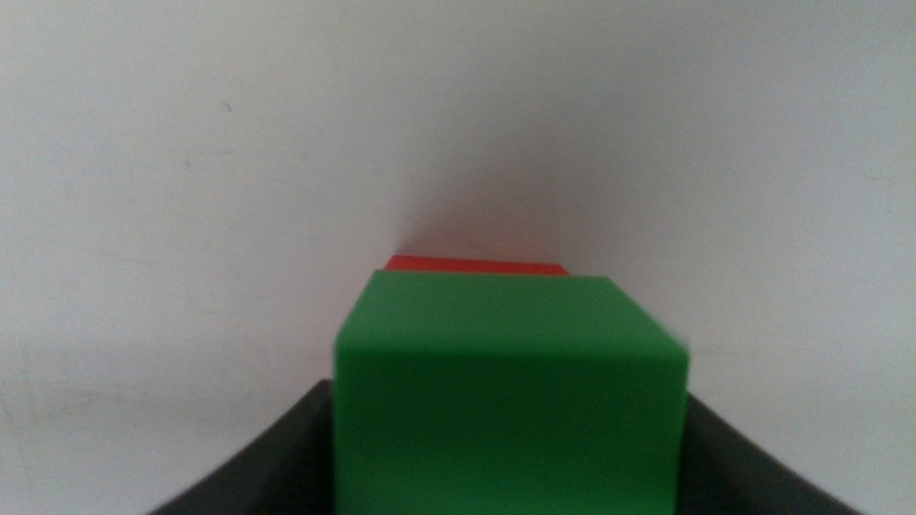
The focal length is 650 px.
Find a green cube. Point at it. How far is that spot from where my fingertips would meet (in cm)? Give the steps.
Where the fingertips would meet: pixel (488, 435), depth ≈ 11.9 cm
Green cube: pixel (510, 374), depth ≈ 9.4 cm
Ahead = object depth - fingertip depth = 9.4 - 11.9 = -2.5 cm
Right of the fingertips ≈ 0.2 cm
Down from the fingertips ≈ -1.6 cm
Total distance = sqrt(ahead^2 + right^2 + down^2) = sqrt((-2.5)^2 + 0.2^2 + (-1.6)^2) = 3.0 cm
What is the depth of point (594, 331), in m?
0.107
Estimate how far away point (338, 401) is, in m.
0.094
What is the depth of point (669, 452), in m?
0.097
